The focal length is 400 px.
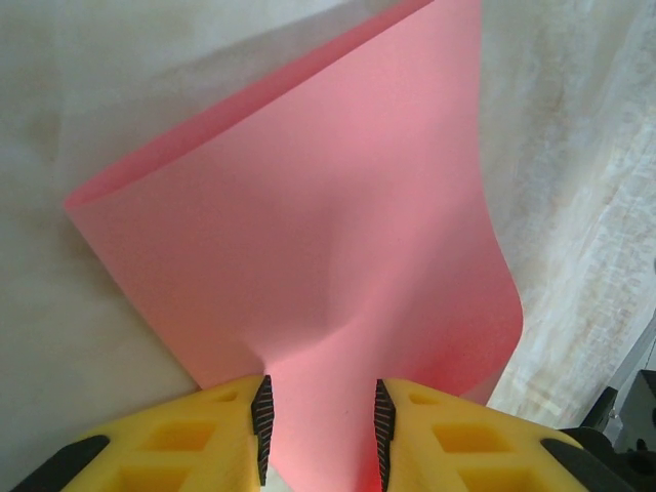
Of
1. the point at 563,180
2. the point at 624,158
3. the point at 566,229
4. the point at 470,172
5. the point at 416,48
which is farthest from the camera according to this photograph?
the point at 624,158

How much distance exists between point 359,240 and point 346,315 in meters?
0.021

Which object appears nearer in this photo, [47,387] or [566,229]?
[47,387]

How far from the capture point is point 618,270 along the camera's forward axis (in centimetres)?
30.1

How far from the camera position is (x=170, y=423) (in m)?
0.071

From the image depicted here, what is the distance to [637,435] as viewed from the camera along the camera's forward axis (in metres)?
0.129

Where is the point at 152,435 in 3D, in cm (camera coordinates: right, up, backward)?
(-2.8, -3.1, -6.7)

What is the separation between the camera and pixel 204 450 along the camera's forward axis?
2.41 inches

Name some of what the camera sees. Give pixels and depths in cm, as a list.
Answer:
- sheet [328,227]: 9.2 cm

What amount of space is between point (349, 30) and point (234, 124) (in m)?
0.032

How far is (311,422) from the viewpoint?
0.110 m

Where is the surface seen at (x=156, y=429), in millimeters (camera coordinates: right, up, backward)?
(-28, -31, -69)

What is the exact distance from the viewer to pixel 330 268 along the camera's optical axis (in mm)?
96

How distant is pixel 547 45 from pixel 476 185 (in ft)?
0.173

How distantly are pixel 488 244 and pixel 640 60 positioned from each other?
0.134 meters

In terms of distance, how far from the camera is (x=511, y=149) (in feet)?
0.450

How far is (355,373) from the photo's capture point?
0.384 feet

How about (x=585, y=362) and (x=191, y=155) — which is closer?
(x=191, y=155)
